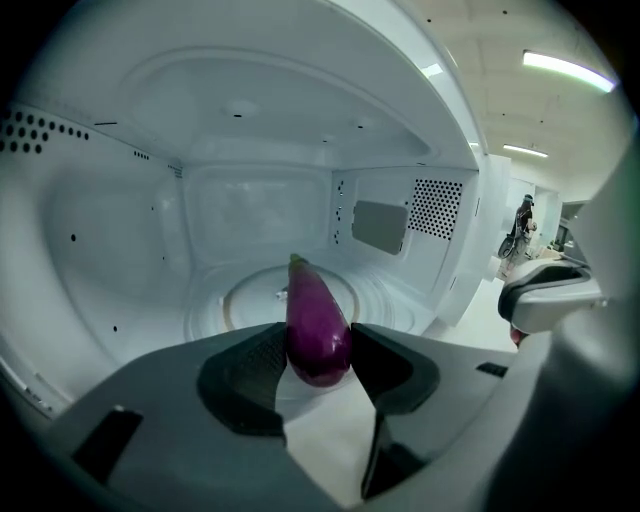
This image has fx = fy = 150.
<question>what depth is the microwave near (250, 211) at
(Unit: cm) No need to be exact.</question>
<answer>Depth: 26 cm.</answer>
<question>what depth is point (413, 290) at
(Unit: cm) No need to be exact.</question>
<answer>Depth: 19 cm.</answer>
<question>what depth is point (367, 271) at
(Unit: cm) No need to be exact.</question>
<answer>Depth: 26 cm.</answer>
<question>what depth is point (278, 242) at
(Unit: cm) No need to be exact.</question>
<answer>Depth: 31 cm.</answer>
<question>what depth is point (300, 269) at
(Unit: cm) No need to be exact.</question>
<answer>Depth: 13 cm.</answer>
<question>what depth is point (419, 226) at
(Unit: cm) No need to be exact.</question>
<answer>Depth: 18 cm.</answer>
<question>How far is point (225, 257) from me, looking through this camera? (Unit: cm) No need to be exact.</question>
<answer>It's roughly 26 cm from the lens.</answer>
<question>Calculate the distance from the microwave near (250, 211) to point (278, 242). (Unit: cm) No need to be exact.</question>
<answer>About 9 cm, straight-line.</answer>
